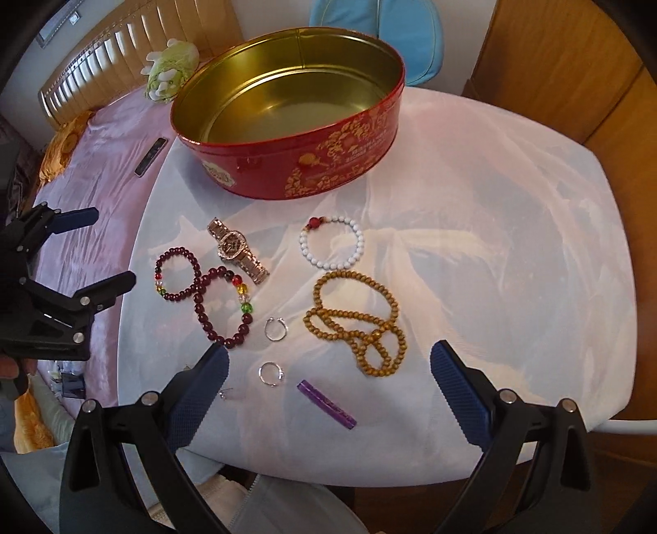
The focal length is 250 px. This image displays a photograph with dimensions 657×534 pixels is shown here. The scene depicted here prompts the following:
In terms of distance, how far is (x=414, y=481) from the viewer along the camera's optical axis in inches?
6.52

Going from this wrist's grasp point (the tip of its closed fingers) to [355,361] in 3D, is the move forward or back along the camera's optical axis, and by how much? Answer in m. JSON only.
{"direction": "forward", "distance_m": 0.071}

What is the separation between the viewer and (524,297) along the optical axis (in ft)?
0.658

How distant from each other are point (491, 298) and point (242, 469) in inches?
11.51

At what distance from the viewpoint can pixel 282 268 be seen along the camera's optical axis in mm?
224

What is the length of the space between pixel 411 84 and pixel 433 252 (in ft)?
2.589

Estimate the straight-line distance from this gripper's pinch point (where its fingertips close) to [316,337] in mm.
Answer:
81

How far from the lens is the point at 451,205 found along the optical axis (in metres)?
0.229

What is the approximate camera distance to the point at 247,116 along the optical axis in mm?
278

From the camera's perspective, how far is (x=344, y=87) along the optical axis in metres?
0.281

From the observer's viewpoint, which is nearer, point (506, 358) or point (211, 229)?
point (506, 358)

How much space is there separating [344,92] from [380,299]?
0.278m

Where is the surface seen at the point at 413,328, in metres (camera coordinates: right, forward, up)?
(0.070, 0.204, -0.046)

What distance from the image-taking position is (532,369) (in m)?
0.181

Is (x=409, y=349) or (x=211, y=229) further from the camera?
(x=211, y=229)

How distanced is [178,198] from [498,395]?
337 mm

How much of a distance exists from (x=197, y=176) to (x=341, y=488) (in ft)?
1.228

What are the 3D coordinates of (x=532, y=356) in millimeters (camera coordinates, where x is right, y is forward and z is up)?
(204, 185, -84)

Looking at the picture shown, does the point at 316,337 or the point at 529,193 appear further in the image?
the point at 529,193

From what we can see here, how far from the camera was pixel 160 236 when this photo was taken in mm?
244

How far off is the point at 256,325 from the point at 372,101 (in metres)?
0.301

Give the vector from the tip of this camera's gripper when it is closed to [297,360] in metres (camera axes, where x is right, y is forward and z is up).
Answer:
(-0.031, 0.074, -0.037)

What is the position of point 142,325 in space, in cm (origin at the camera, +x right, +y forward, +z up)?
(-21.2, 21.9, -5.8)

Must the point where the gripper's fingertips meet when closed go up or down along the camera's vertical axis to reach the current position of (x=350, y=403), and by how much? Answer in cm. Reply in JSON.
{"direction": "down", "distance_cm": 7.2}

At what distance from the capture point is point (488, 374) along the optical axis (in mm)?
187
